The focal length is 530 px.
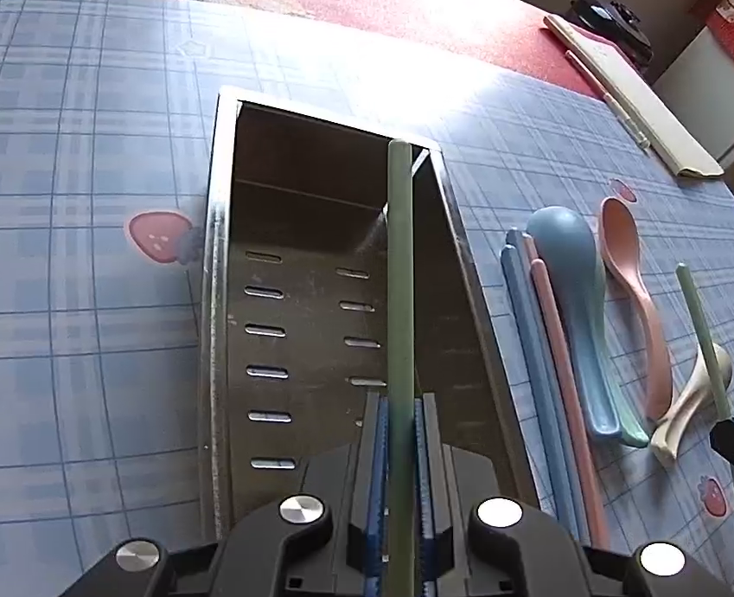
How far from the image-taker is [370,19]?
0.363 metres

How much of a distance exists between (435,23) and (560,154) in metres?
0.160

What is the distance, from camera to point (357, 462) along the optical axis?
0.096 metres

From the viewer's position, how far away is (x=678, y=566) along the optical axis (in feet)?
0.204

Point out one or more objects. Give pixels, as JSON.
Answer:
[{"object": "steel utensil tray", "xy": [227, 302]}]

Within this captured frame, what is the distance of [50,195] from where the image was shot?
0.174m

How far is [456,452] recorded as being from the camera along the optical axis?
0.098 meters

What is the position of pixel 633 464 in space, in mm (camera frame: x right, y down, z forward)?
(128, 82, 228)

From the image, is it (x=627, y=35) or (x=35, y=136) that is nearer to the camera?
(x=35, y=136)

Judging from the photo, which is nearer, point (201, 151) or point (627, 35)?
point (201, 151)

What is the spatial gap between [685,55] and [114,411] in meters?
2.126

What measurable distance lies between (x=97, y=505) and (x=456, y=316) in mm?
133

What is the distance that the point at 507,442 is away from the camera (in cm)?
15.4

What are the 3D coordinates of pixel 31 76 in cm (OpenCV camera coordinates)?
(-15.8, -10.0, 19.6)

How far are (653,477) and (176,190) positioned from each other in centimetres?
25.7

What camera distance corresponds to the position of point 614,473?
0.720 ft

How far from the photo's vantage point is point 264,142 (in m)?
0.204
